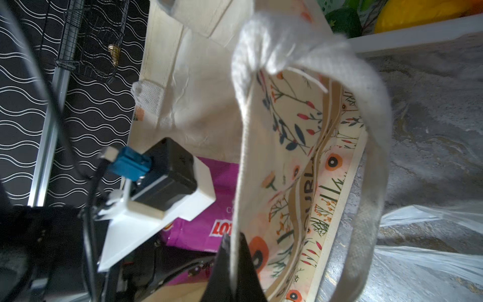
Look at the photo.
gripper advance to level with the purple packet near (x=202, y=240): 4.4 centimeters
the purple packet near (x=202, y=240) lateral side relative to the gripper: left
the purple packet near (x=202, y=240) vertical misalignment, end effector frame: 5.9 centimeters down
